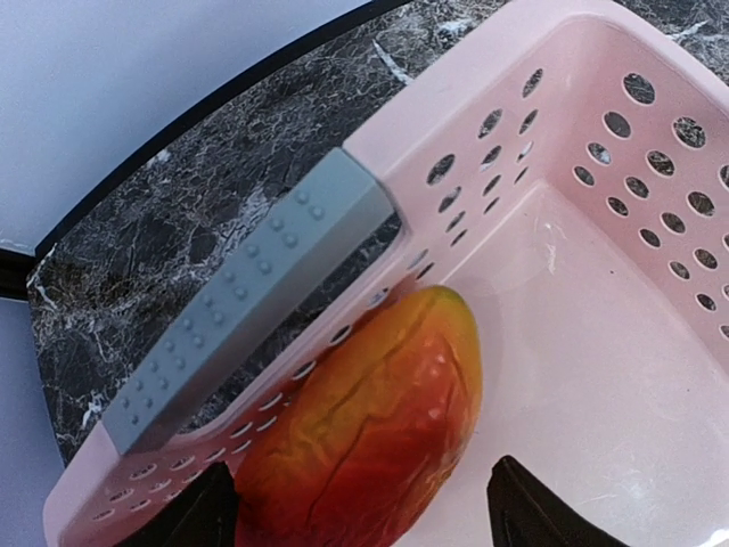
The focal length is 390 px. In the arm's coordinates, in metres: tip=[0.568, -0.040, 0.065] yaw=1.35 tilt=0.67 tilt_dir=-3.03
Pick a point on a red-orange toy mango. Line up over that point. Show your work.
Red-orange toy mango: at (353, 462)
Spot straight below the gripper: (364, 482)
Gap right in the image ≈ -0.001 m
Gap up in the image ≈ 0.007 m
Image right, in the arm's axes = (cos(yaw), sin(yaw)) = (cos(1.35), sin(1.35)) = (0.219, 0.976)
Image up, in the arm's axes = (-sin(yaw), cos(yaw)) = (-0.976, 0.219)
Move = gap right × image right + gap up × image up = -0.001 × (0.219, 0.976) + 0.007 × (-0.976, 0.219) = (-0.007, 0.001) m
Target = tip + move = (0.568, -0.040) + (-0.007, 0.001) = (0.561, -0.039) m
Length of the move = √((-0.007)² + 0.001²) = 0.007 m
Lined up before moving (within 0.02 m)? 0.007 < 0.02, so yes
